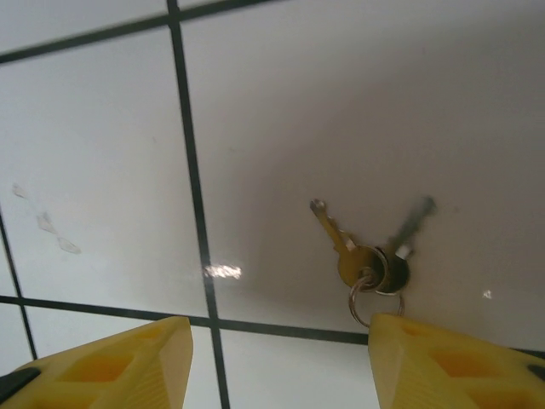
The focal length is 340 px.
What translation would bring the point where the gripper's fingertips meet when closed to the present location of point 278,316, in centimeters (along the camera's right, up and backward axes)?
(0.0, -0.1, -1.6)

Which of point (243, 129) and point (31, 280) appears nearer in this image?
point (243, 129)

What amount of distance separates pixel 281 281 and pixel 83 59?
0.100 metres

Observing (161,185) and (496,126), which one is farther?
(161,185)

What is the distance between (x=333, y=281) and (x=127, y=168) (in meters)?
0.079

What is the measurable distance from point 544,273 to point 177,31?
12.0 cm

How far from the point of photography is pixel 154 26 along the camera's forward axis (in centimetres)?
10.2

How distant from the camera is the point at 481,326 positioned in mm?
90

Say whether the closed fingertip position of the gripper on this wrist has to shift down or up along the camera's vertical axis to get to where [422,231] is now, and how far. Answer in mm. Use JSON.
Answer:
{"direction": "up", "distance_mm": 28}

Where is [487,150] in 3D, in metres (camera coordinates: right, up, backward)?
(0.053, 0.014, -0.081)

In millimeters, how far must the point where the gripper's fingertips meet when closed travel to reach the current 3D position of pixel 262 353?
26

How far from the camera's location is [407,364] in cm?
6.8

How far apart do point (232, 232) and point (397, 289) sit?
5.2cm

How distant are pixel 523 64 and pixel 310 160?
0.177 ft

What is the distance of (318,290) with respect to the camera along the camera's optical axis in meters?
0.103

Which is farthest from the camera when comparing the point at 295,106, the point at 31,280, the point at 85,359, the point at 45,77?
the point at 31,280

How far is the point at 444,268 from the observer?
91mm

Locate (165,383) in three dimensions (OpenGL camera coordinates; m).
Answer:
(-0.024, -0.039, -0.074)

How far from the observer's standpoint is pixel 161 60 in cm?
10.4

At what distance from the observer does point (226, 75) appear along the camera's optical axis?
0.098 meters

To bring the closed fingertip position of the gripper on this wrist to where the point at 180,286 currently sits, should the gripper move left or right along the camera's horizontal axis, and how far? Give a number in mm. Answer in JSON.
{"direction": "left", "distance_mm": 35}

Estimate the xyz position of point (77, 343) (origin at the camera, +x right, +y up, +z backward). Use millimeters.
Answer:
(-85, -59, -145)

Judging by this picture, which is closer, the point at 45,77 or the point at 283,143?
the point at 283,143

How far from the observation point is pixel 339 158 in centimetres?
9.3

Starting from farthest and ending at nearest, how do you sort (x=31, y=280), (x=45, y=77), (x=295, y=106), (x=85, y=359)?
1. (x=31, y=280)
2. (x=45, y=77)
3. (x=295, y=106)
4. (x=85, y=359)

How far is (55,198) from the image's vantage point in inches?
5.11

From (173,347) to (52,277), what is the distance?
9.2cm
